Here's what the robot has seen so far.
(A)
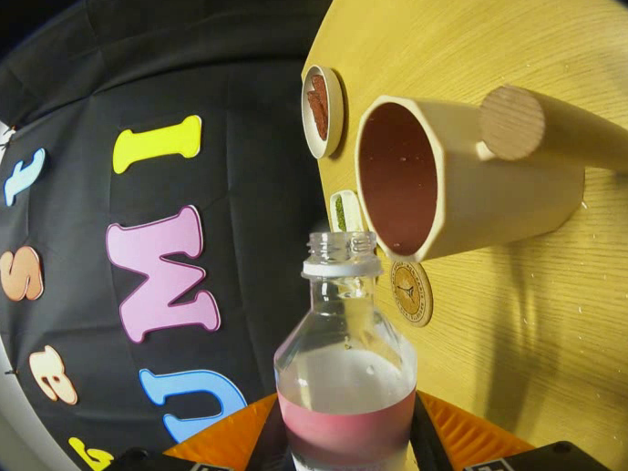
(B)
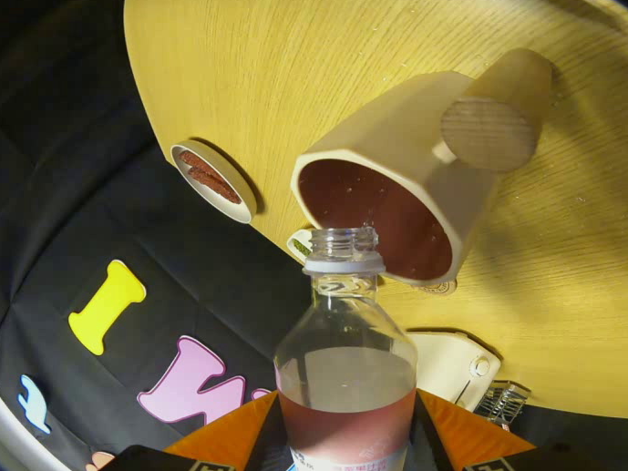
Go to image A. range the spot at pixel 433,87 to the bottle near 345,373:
12.4 in
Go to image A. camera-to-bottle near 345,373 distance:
3.8 in
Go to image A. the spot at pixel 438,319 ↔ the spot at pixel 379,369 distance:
10.1 in
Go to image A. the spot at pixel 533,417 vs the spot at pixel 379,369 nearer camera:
the spot at pixel 379,369
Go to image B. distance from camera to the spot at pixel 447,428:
3.2 in
